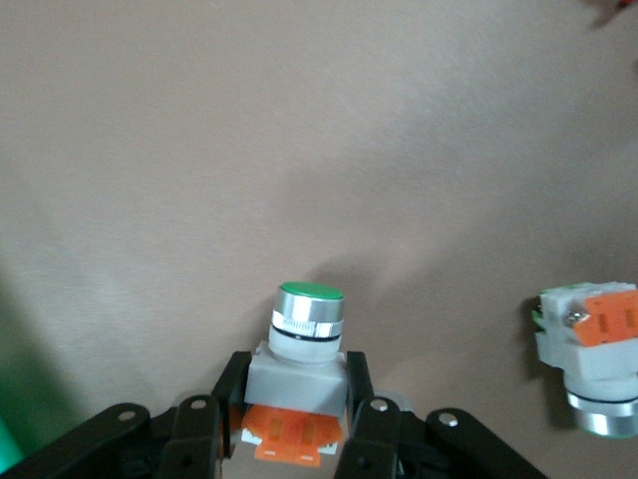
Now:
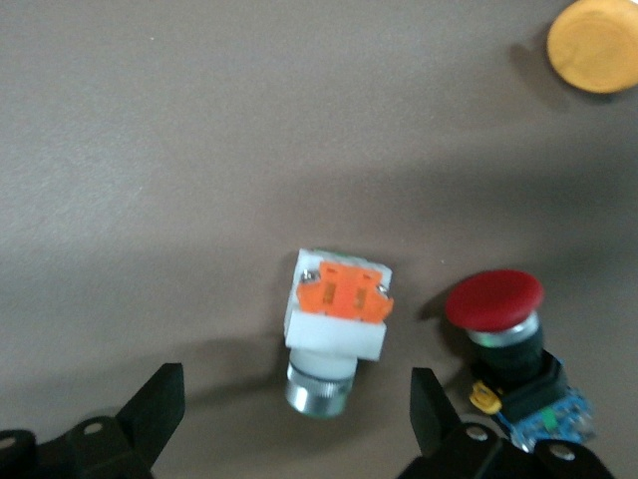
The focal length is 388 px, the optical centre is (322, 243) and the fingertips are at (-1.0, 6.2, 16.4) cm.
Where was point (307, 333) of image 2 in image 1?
[597, 364]
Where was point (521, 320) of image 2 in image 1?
out of view
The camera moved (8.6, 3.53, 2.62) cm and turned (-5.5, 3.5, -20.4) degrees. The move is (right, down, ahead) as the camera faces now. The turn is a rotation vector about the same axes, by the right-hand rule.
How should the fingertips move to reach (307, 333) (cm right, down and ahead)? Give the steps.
Same point in image 1: (597, 364)
Lens distortion: small
With the camera's turn undone = (597, 364) rotated by (5.5, -3.5, 20.4) degrees = (507, 399)
Disparity in x = 507 - 307 = 200 px
Pixels from centre = 507 - 322 = 185 px
Depth = (focal length × move right - pixels from centre × move ahead) / disparity = (388 × 8.6 - 185 × 2.62) / 200 = (3336.8 - 484.7) / 200 = 2852.1 / 200 = 14.3 cm
Right of the camera = (x - centre x) × depth / focal length = (307 - 322) × 14.3 / 388 = -0.6 cm
Down from the camera = (y - centre y) × depth / focal length = (333 - 243) × 14.3 / 388 = 3.3 cm
From the fingertips = (right, down, depth) - fingertips = (-0.6, 3.3, 14.3) - (-1.0, 6.2, 16.4) = (0.4, -2.9, -2.1) cm
Is that point where the fingertips would close? no
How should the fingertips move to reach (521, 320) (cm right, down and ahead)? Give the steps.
Same point in image 1: out of view, so can't triangulate
Depth by eye ≈ 14.7 cm
Right of the camera = (x - centre x) × depth / focal length = (521 - 322) × 14.7 / 388 = 7.5 cm
Down from the camera = (y - centre y) × depth / focal length = (320 - 243) × 14.7 / 388 = 2.9 cm
From the fingertips = (right, down, depth) - fingertips = (7.5, 2.9, 14.7) - (-1.0, 6.2, 16.4) = (8.5, -3.3, -1.7) cm
Is that point where the fingertips would close? no
